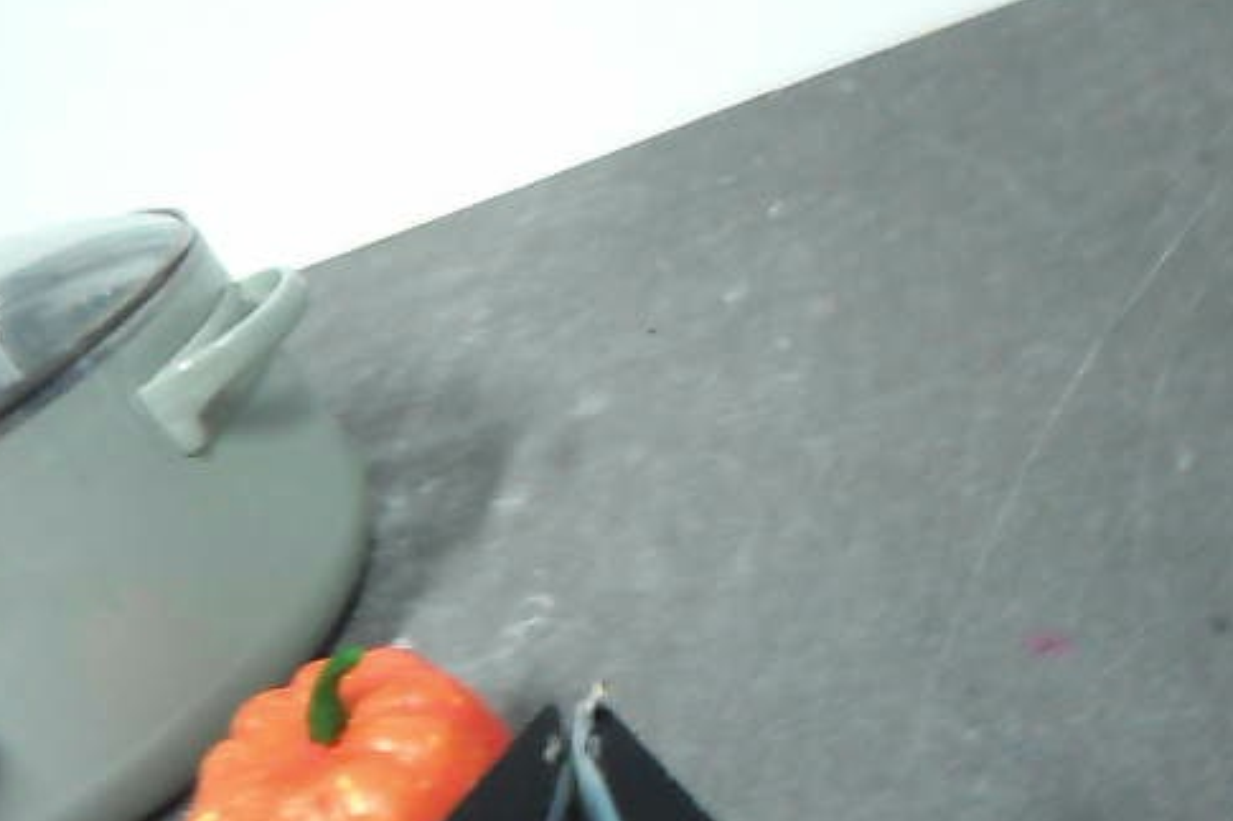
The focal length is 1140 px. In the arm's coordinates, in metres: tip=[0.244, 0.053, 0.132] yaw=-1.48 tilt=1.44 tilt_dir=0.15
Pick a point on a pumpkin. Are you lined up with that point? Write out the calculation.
Pumpkin: pixel (331, 784)
Where the gripper would land if lowered vertically: below the picture
Gap right in the picture ≈ -0.089 m
Gap up in the picture ≈ 0.097 m
Picture right, in the arm's axes = (cos(yaw), sin(yaw)) = (cos(-1.48), sin(-1.48)) = (0.091, -0.996)
Picture up, in the arm's axes = (-sin(yaw), cos(yaw)) = (0.996, 0.091)
Move = gap right × picture right + gap up × picture up = -0.089 × (0.091, -0.996) + 0.097 × (0.996, 0.091) = (0.089, 0.097) m
Target = tip + move = (0.244, 0.053) + (0.089, 0.097) = (0.333, 0.150) m
Length of the move = √(0.089² + 0.097²) = 0.132 m
Lined up (within 0.02 m)? 0.132 ≥ 0.02, so no
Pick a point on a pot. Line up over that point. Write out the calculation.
Pot: pixel (24, 596)
Where the gripper would land if lowered vertically: below the picture
Gap right in the picture ≈ -0.170 m
Gap up in the picture ≈ 0.157 m
Picture right, in the arm's axes = (cos(yaw), sin(yaw)) = (cos(-1.48), sin(-1.48)) = (0.091, -0.996)
Picture up, in the arm's axes = (-sin(yaw), cos(yaw)) = (0.996, 0.091)
Move = gap right × picture right + gap up × picture up = -0.170 × (0.091, -0.996) + 0.157 × (0.996, 0.091) = (0.141, 0.184) m
Target = tip + move = (0.244, 0.053) + (0.141, 0.184) = (0.385, 0.237) m
Length of the move = √(0.141² + 0.184²) = 0.232 m
Lined up before moving (within 0.02 m)? 0.232 ≥ 0.02, so no
